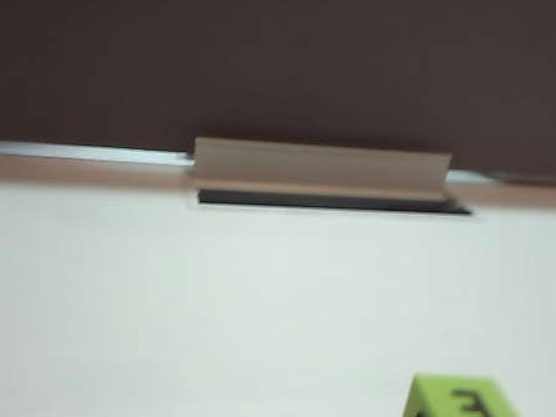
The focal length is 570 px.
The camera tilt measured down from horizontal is 21°.
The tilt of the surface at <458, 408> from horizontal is 2°.
